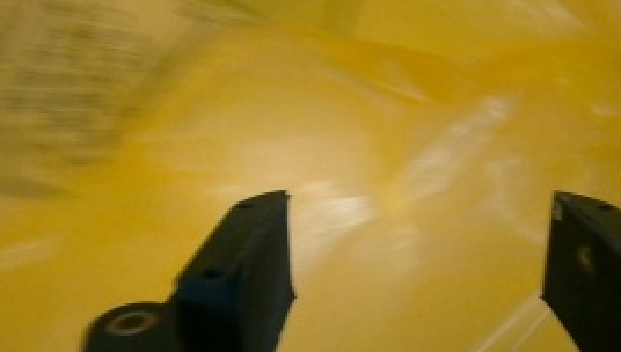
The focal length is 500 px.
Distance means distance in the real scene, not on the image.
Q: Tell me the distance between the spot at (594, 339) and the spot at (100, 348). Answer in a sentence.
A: The real-world distance between the spot at (594, 339) and the spot at (100, 348) is approximately 0.075 metres.
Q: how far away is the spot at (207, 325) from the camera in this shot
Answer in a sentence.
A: The z-distance from the camera to the spot at (207, 325) is 0.074 metres.
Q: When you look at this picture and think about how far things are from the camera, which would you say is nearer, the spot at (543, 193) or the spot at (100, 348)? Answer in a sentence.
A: In the comparison between the spot at (543, 193) and the spot at (100, 348), the closer to the camera is the spot at (100, 348).
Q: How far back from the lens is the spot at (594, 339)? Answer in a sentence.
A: The z-distance from the camera to the spot at (594, 339) is 0.078 metres.
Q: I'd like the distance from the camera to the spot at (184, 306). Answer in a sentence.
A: In this image, the depth of the spot at (184, 306) is roughly 0.073 metres.
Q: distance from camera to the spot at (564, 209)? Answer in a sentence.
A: The estimated depth of the spot at (564, 209) from the camera is 0.091 metres.
